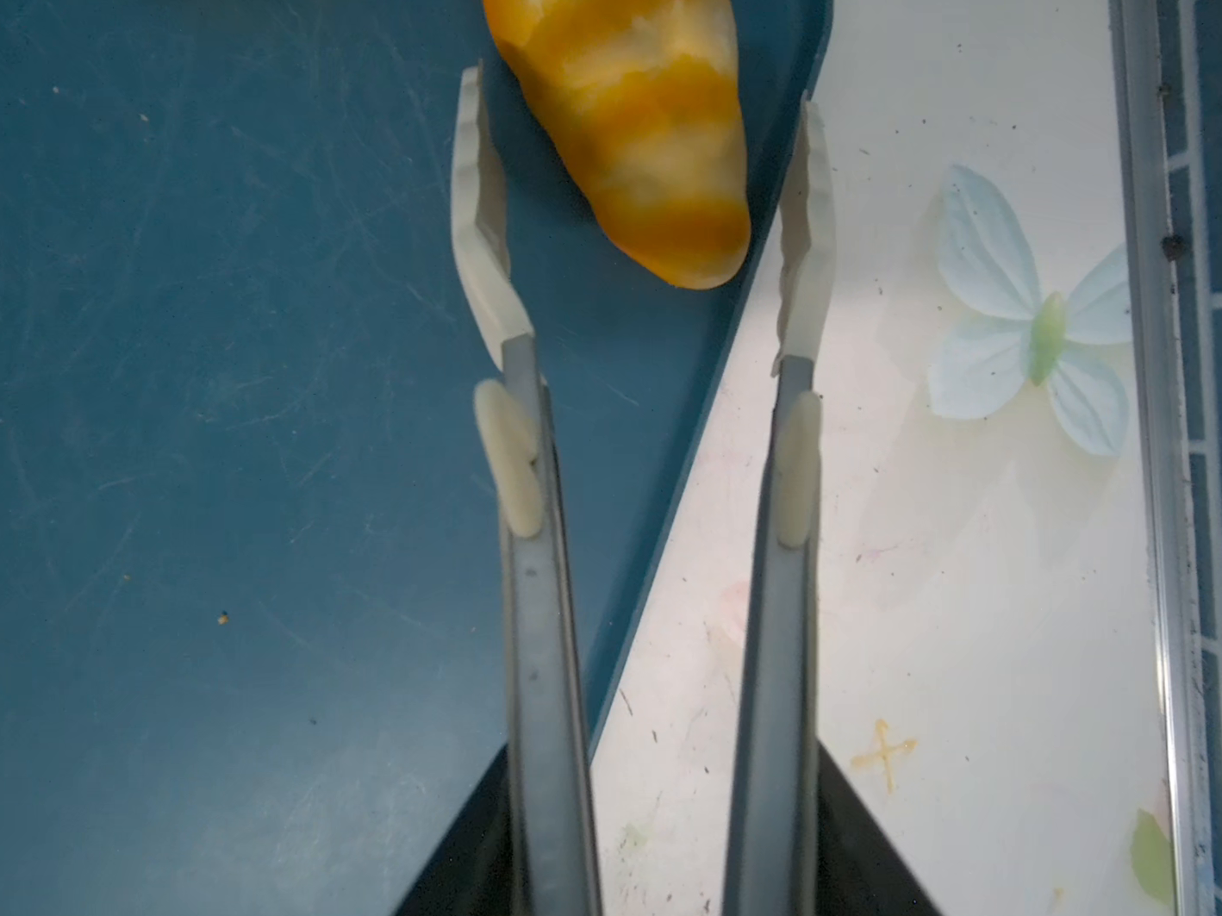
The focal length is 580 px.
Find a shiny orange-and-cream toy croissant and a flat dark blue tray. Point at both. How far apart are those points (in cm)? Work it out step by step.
Shiny orange-and-cream toy croissant: at (635, 102), depth ≈ 15.0 cm
Flat dark blue tray: at (79, 343), depth ≈ 16.3 cm
Gap in the image plane ≈ 16.6 cm
Depth gap = 16.3 - 15.0 = 1.3 cm
Straight-line distance = √(gap in the image plane² + depth gap²) = √(16.6² + 1.3²) = 16.7 cm
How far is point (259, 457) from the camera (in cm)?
17.1
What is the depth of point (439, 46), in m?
0.173
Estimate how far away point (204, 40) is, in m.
0.163
